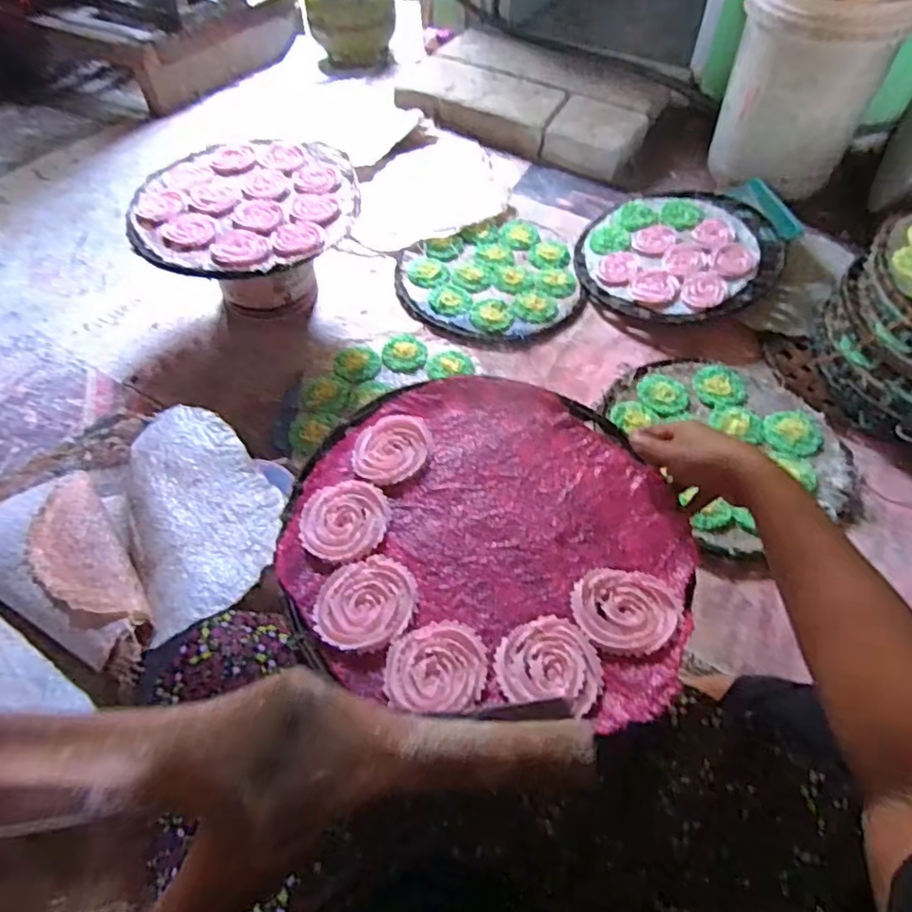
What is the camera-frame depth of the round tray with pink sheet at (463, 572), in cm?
54.4
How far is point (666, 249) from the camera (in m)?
1.09
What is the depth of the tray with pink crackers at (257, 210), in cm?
94.5
